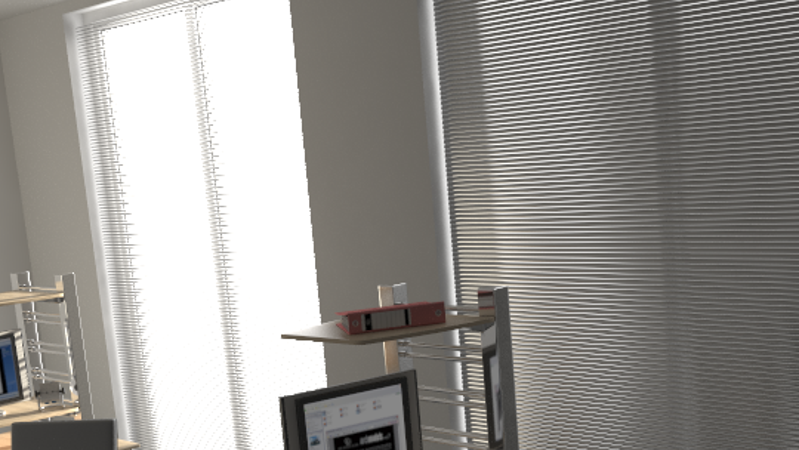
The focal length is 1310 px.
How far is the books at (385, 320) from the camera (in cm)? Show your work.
Opposite edges: (339, 325), (445, 311)
Actual span ~ 36.2 cm
Apparent span = sqrt((445 - 339)**2 + (325 - 311)**2) = 107 px
Depth = focal length * actual span / apparent span = 1310 * 36.2 / 107 = 443.2 cm
